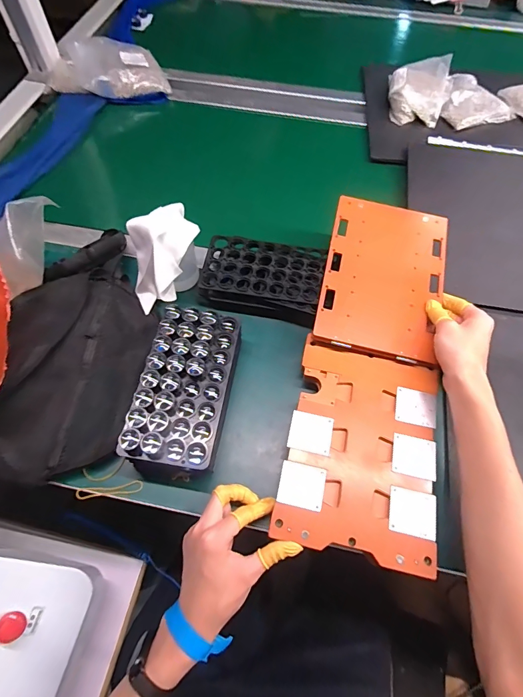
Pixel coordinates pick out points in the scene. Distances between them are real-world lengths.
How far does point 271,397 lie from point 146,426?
169 millimetres

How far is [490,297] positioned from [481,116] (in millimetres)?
433

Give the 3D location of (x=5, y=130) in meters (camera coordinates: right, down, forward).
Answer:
(-0.527, -0.448, 0.766)

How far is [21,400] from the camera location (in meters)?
0.453

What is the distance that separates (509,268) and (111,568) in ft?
2.552

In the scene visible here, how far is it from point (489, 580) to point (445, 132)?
777mm

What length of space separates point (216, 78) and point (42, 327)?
0.711m

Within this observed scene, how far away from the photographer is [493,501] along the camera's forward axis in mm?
355

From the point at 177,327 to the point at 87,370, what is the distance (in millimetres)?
139

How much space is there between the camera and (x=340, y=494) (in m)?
0.404

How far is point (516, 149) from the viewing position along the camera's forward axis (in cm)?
70.8

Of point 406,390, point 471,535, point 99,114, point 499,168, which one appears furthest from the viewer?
point 99,114

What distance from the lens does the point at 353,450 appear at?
425 mm

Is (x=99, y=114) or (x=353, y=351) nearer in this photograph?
(x=353, y=351)

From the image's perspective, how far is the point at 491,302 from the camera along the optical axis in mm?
584

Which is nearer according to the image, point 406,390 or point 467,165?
point 406,390

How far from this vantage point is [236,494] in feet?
1.340

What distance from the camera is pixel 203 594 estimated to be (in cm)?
36.2

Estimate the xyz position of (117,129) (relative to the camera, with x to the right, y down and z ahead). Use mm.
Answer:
(-324, -494, 840)

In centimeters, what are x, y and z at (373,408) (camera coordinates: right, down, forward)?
(13.5, 7.3, 45.0)

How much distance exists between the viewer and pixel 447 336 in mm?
434

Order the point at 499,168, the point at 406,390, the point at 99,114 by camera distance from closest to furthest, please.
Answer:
1. the point at 406,390
2. the point at 499,168
3. the point at 99,114

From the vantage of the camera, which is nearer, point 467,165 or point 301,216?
point 467,165
